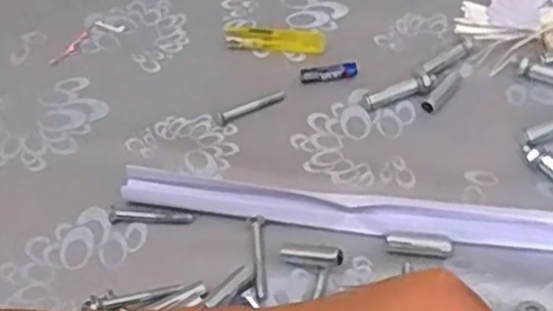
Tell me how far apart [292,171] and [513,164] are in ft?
0.485

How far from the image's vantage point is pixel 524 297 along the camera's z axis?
0.441 m

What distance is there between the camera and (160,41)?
0.594 m

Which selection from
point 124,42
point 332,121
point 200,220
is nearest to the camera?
point 200,220

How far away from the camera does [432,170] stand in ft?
1.641

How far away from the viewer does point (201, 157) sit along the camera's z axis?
1.685 feet

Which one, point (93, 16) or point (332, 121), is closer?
point (332, 121)

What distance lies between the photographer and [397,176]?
499mm

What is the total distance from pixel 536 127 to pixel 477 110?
0.137ft

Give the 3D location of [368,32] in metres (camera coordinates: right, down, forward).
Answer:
(0.072, -0.096, 0.590)

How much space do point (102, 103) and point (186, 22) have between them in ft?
0.354

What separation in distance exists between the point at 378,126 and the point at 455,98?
62mm

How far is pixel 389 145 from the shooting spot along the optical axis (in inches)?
20.47

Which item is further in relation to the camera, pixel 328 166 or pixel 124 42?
pixel 124 42

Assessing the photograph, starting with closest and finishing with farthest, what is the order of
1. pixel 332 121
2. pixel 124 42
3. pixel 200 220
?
pixel 200 220, pixel 332 121, pixel 124 42

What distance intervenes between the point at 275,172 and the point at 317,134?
0.147 feet

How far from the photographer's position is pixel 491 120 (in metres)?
0.529

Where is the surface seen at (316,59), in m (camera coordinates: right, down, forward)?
(0.030, -0.073, 0.573)

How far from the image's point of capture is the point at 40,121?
53.6cm

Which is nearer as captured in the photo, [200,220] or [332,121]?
[200,220]

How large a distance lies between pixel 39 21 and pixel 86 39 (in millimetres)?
52

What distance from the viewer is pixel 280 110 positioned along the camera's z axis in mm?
540

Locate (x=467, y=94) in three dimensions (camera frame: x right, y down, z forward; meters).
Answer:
(0.138, -0.044, 0.547)
